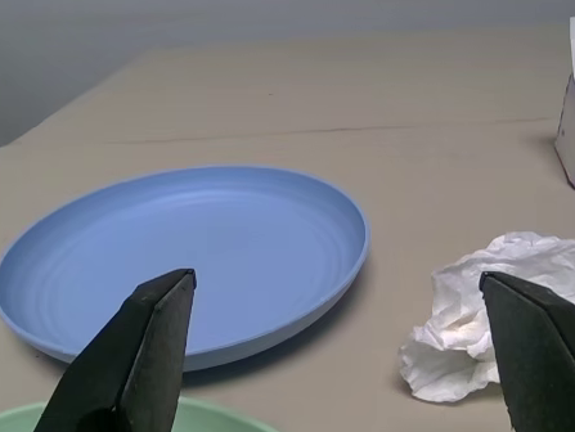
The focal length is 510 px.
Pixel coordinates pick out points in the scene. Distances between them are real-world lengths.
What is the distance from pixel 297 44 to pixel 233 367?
2.606 feet

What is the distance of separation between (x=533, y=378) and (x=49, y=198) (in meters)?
0.368

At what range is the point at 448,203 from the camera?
32.9cm

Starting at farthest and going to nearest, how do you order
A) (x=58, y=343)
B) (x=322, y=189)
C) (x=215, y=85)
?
(x=215, y=85) → (x=322, y=189) → (x=58, y=343)

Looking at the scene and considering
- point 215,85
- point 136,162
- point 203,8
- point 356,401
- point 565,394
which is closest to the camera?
point 565,394

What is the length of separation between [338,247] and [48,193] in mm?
249

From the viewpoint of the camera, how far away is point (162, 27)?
4.461 ft

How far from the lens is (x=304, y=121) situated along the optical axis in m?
0.506

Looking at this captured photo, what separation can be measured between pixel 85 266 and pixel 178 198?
0.275ft

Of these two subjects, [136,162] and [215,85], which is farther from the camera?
[215,85]

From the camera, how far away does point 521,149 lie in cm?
40.7

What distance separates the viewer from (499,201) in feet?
1.077

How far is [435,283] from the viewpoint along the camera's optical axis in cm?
19.5

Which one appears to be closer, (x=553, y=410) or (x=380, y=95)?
(x=553, y=410)

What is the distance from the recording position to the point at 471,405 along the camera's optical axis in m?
0.184

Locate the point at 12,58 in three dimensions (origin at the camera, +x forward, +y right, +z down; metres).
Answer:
(1.436, -0.777, -0.445)

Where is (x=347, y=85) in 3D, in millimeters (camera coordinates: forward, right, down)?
(626, 75, -160)

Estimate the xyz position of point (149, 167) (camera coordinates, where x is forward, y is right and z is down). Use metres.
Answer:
(0.423, -0.114, -0.040)

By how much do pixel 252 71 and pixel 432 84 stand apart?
26.6 centimetres

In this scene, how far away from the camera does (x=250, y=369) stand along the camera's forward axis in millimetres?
208

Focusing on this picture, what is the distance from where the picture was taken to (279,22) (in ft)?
4.368

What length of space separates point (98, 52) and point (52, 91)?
199 millimetres

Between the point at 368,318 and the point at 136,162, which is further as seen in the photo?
the point at 136,162
